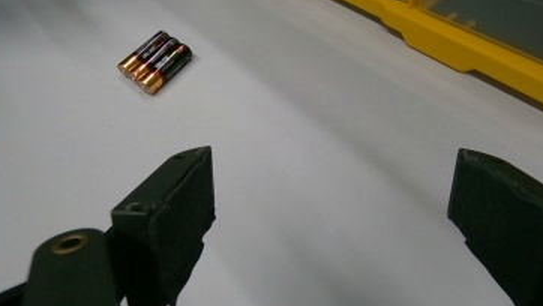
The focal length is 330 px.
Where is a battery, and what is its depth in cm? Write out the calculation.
Position in the image: (177, 57)
Opposite edges: (142, 88), (187, 46)
Apparent size = √((187 − 142)² + (88 − 46)²) = 62 px
Actual size ≈ 4.9 cm
Depth = focal length × actual size / apparent size = 330 × 4.9 / 62 = 26.1 cm
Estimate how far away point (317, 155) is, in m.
0.209
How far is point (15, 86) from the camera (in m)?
0.271
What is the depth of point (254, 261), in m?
0.172
